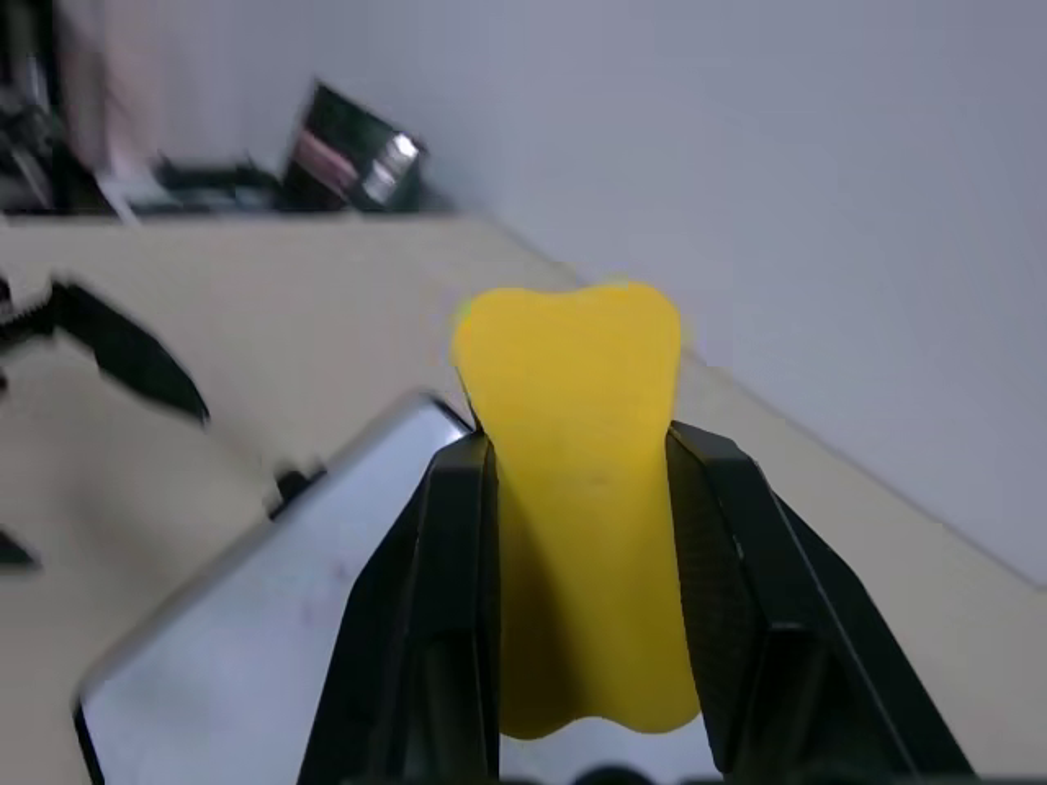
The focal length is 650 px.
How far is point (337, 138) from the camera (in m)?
0.903
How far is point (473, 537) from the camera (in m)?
0.069
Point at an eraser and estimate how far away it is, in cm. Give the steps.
Pixel: (576, 507)
Edges: (563, 292), (585, 717)
Span in the image = √((585 - 563)² + (717 - 292)²) = 426 px
Real span ≈ 6.1 cm
Depth = focal length × real span / span in the image = 650 × 6.1 / 426 = 9.3 cm
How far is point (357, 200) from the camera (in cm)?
90.8
